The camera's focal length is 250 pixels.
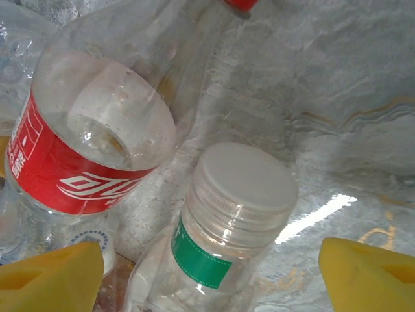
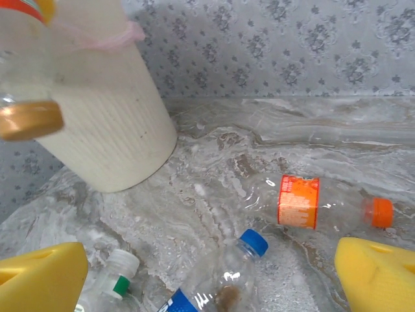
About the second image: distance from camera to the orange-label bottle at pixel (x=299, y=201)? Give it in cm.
27.4 centimeters
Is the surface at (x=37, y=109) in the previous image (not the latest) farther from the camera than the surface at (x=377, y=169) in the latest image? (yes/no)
no
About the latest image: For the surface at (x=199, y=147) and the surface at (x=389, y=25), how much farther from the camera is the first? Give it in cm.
13.2 centimeters
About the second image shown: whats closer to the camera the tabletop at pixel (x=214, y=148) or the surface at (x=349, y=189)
the surface at (x=349, y=189)
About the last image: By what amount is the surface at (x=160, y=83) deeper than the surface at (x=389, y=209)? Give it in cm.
48.7 centimeters
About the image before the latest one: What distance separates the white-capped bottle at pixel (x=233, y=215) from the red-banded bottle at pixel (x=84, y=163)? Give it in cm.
5.5 centimeters
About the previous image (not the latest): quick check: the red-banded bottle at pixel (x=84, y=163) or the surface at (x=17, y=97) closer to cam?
the red-banded bottle at pixel (x=84, y=163)
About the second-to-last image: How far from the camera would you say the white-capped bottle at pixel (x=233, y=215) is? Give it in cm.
8.1 centimeters
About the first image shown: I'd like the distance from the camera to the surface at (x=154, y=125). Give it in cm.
10.5 centimeters
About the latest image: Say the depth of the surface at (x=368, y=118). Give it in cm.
39.0 centimeters
